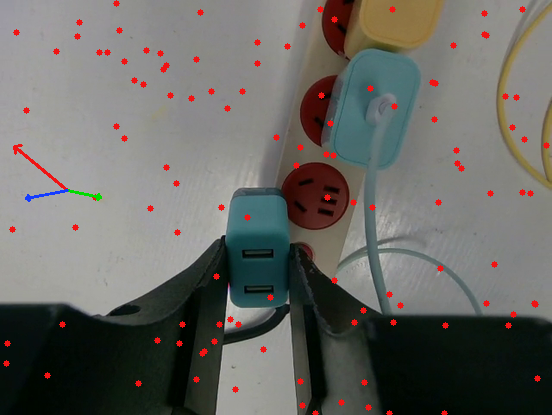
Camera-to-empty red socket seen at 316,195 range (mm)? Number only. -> 184
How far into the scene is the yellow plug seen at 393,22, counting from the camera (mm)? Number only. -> 119
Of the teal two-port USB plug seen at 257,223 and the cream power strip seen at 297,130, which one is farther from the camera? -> cream power strip
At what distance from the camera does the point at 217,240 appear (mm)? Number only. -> 144
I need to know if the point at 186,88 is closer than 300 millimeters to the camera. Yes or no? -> Yes.
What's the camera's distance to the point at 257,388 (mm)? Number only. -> 249
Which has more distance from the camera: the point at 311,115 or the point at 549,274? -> point at 549,274
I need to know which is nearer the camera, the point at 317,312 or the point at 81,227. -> point at 317,312
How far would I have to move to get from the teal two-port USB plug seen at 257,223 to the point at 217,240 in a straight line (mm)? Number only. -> 19
